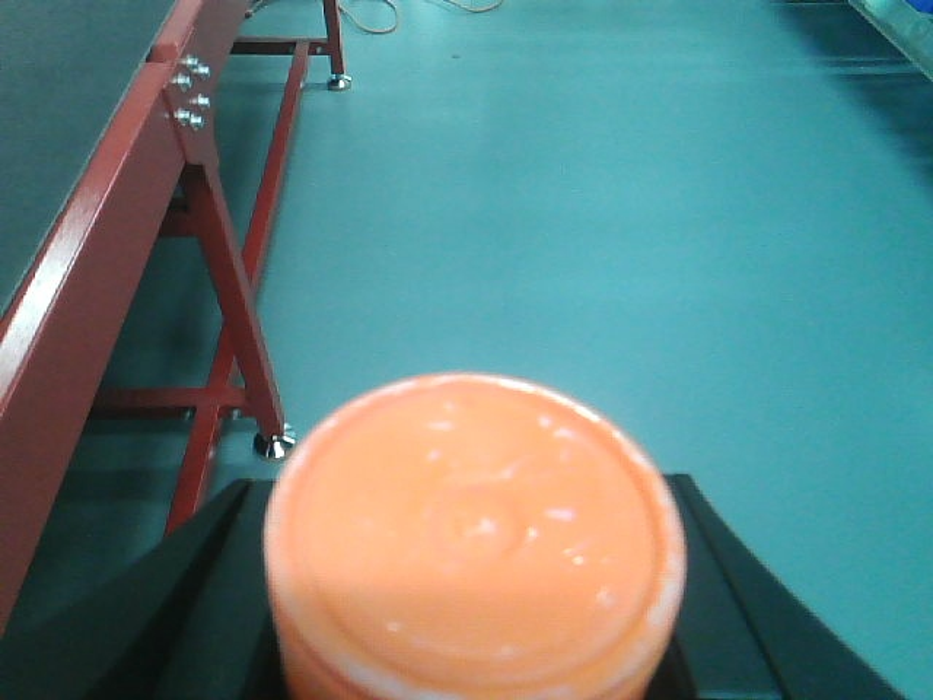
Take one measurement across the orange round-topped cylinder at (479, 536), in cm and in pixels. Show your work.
Real size: about 5.4 cm
Opposite edges: (264, 536), (682, 536)
Size in pixels = 682 - 264 = 418 px
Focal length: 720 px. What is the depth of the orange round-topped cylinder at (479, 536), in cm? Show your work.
Distance from the camera = focal length * real size / size in pixels = 720 * 5.4 / 418 = 9.3 cm
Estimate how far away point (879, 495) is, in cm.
130.0
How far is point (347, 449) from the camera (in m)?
0.104
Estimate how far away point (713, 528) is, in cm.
12.2
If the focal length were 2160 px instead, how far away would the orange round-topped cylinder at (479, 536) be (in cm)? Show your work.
Distance from the camera = focal length * real size / size in pixels = 2160 * 5.4 / 418 = 27.9 cm
